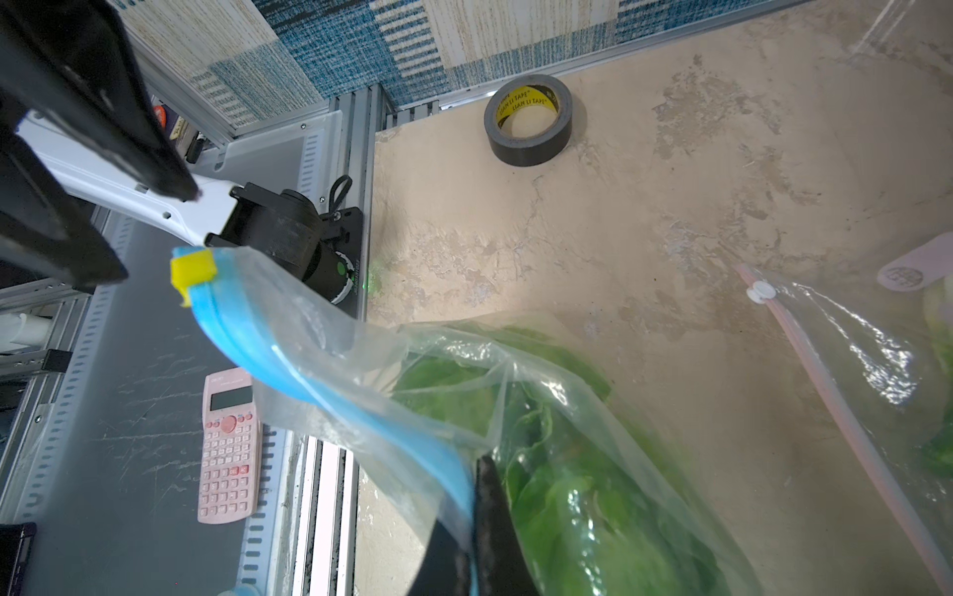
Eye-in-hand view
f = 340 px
**Grasp planning: width of the tape roll (cm)?**
Just about 11 cm.

